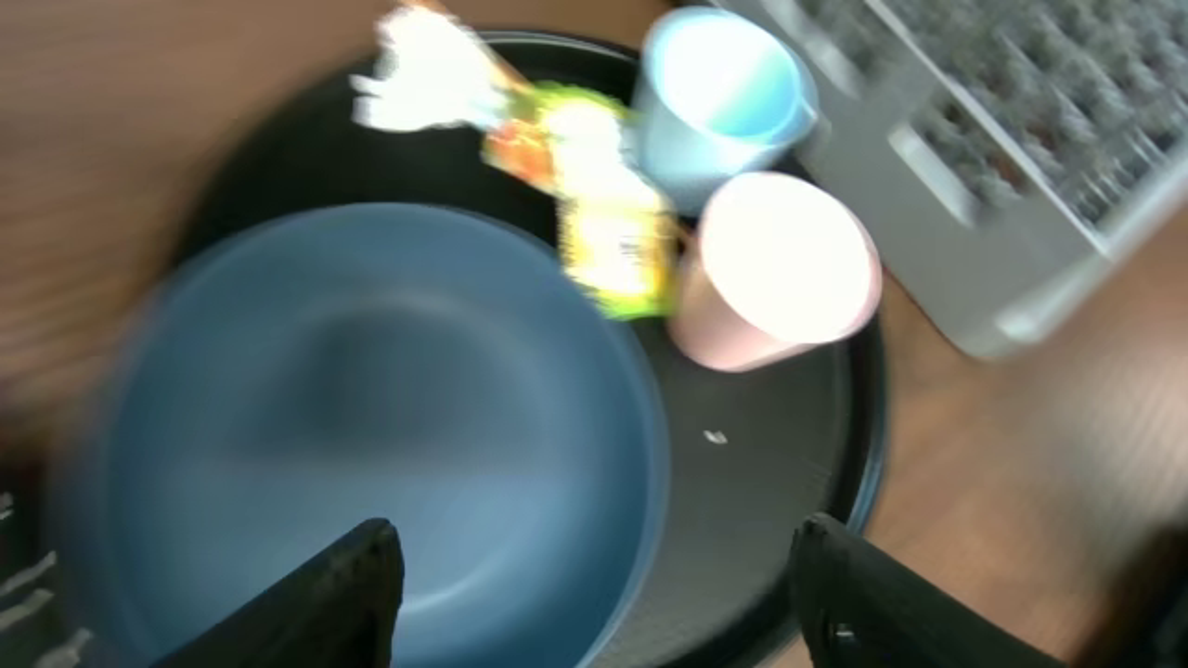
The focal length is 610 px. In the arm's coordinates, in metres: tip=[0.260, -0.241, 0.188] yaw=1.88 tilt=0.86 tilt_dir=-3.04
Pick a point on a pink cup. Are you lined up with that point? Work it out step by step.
Pink cup: at (782, 271)
Going straight down, the gripper lands at: (499, 565)
Gap right in the picture ≈ 0.104 m
Gap up in the picture ≈ 0.115 m
Picture right, in the arm's axes = (cos(yaw), sin(yaw)) = (cos(1.88), sin(1.88)) = (-0.304, 0.953)
Picture up, in the arm's axes = (-sin(yaw), cos(yaw)) = (-0.953, -0.304)
Move = gap right × picture right + gap up × picture up = 0.104 × (-0.304, 0.953) + 0.115 × (-0.953, -0.304) = (-0.141, 0.064) m
New position = tip + move = (0.260, -0.241) + (-0.141, 0.064) = (0.119, -0.177) m
Distance to move = √((-0.141)² + 0.064²) = 0.155 m
Lined up (within 0.02 m)? 0.155 ≥ 0.02, so no
